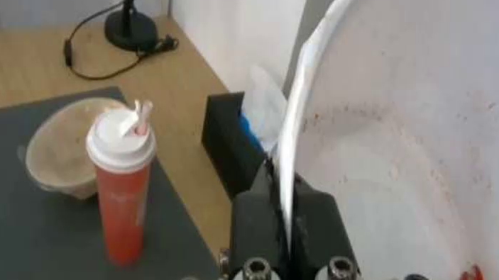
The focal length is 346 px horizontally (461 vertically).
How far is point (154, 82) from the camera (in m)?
0.898
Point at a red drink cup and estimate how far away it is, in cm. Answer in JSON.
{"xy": [120, 189], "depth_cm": 47.2}
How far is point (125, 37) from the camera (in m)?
0.945
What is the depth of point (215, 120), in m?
0.731
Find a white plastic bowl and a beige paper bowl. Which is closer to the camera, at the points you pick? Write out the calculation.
White plastic bowl: at (445, 138), depth ~ 20.8 cm
Beige paper bowl: at (58, 154), depth ~ 62.6 cm
Compare the depths: 20.8 < 62.6
Closer: white plastic bowl
